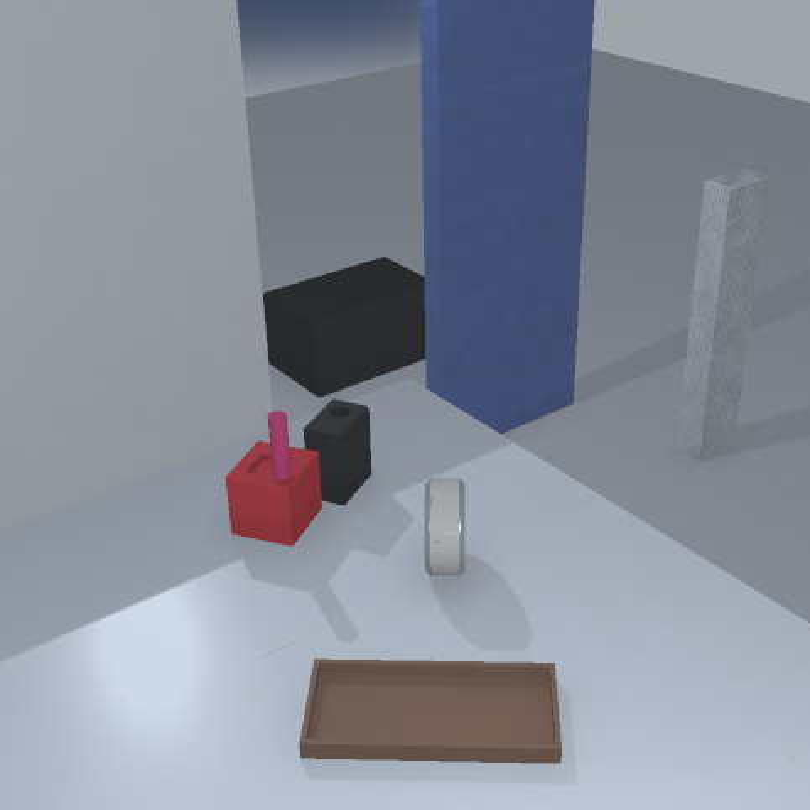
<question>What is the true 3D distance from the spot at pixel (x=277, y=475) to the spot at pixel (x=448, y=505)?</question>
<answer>~0.168 m</answer>
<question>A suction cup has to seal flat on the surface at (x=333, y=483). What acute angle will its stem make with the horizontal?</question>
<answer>~0 deg</answer>
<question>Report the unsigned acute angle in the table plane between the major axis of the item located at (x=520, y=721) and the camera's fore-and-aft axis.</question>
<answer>~86 deg</answer>
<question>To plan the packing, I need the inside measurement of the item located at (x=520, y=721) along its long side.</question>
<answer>~0.182 m</answer>
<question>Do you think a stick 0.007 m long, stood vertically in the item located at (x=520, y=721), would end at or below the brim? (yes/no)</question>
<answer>yes</answer>
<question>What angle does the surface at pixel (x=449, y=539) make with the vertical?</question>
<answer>~21 deg</answer>
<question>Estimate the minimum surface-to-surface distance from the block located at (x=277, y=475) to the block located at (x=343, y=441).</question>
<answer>~0.011 m</answer>
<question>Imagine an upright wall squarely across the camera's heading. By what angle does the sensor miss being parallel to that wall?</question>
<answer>~29 deg</answer>
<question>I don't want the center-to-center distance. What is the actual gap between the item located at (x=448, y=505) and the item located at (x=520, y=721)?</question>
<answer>~0.105 m</answer>
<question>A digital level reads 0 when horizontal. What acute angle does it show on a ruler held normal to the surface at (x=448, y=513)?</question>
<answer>~50 deg</answer>
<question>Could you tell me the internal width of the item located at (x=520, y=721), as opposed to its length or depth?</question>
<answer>~0.083 m</answer>
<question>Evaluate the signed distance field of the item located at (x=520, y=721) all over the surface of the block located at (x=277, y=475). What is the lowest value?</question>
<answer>~0.176 m</answer>
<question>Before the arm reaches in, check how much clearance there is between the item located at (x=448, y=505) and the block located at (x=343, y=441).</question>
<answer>~0.100 m</answer>
